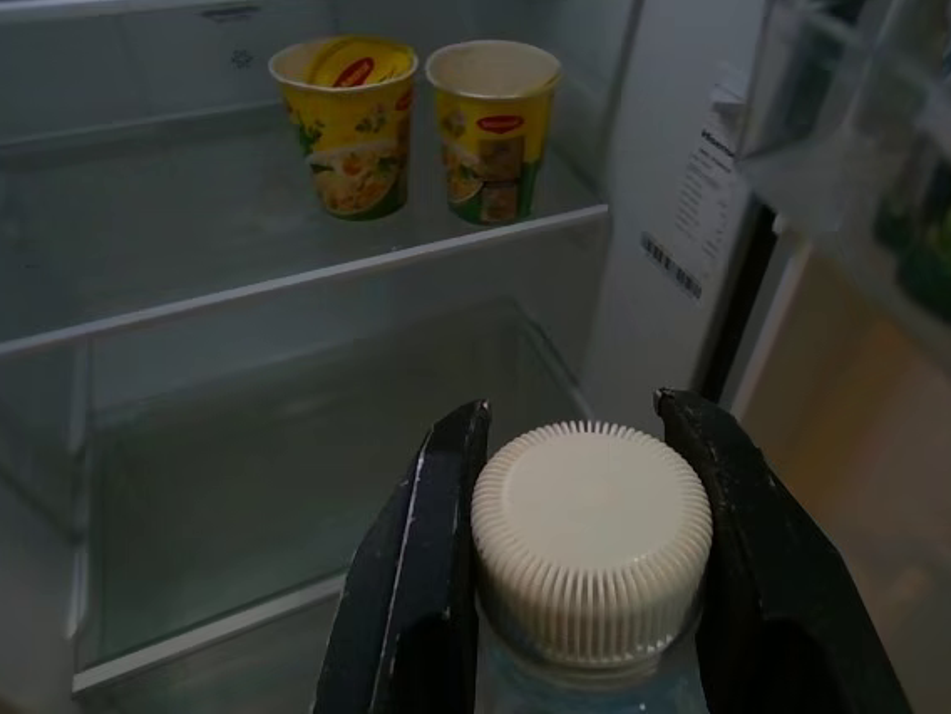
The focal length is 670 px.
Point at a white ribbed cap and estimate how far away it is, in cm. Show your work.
Position in the image: (590, 512)
Endpoints: (591, 423), (591, 666)
Size in the image = 666 - 423 = 243 px
Physical size ~ 3.0 cm
Distance = focal length * physical size / size in the image = 670 * 3.0 / 243 = 8.3 cm
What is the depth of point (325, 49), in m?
0.447
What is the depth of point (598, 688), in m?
0.074
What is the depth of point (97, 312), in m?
0.410
